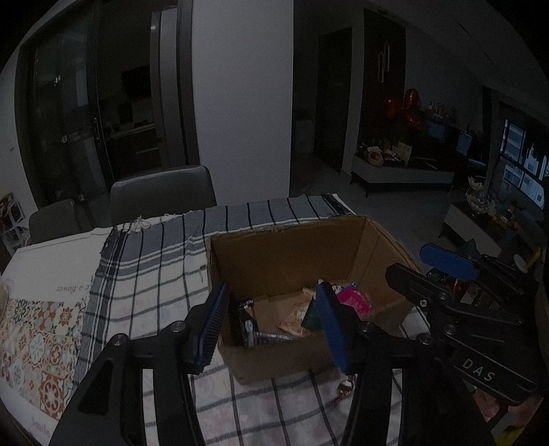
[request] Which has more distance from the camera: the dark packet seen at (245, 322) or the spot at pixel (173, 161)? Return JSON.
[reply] {"answer": "spot at pixel (173, 161)"}
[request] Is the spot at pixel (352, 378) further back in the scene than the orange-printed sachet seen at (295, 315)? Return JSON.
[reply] {"answer": false}
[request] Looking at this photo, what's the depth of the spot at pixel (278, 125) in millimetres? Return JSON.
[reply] {"answer_mm": 1206}
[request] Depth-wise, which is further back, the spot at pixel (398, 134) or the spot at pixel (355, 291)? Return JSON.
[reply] {"answer": "spot at pixel (398, 134)"}
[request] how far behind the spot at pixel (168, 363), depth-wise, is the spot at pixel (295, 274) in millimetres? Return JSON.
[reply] {"answer_mm": 273}
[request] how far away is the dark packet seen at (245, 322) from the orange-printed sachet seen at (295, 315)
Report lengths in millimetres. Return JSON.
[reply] {"answer_mm": 80}
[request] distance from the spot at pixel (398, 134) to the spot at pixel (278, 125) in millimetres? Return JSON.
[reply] {"answer_mm": 1845}
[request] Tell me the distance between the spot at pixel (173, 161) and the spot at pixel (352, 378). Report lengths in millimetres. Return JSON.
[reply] {"answer_mm": 1569}
